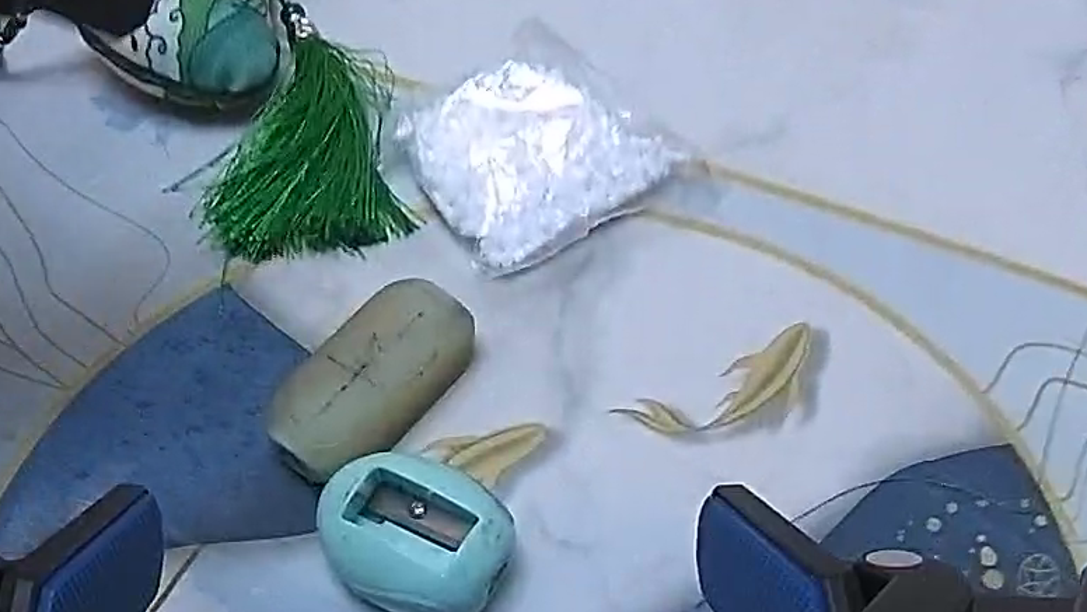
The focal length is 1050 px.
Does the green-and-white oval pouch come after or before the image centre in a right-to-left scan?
after
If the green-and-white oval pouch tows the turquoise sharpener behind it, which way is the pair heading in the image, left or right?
left
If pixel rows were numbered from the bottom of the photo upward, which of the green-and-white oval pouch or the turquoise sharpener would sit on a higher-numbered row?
the green-and-white oval pouch
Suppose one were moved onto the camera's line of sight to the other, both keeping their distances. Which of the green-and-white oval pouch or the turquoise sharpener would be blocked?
the green-and-white oval pouch
